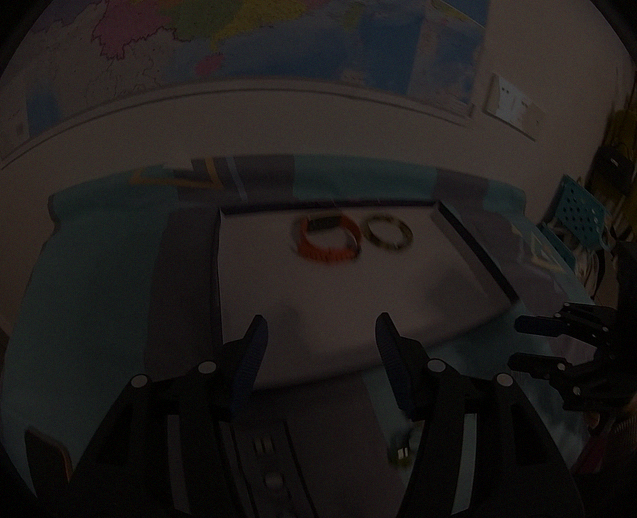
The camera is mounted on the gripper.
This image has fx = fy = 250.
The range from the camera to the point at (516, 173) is 44.6 cm.
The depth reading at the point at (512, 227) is 37.8 cm.
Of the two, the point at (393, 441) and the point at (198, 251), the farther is the point at (198, 251).
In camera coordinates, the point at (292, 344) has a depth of 17.6 cm.
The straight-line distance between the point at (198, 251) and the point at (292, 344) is 13.4 cm.
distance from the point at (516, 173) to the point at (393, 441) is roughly 64.7 cm
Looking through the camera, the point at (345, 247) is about 26.0 cm away.
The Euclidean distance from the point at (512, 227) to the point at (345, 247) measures 37.8 cm.
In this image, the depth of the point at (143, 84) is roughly 18.9 cm.
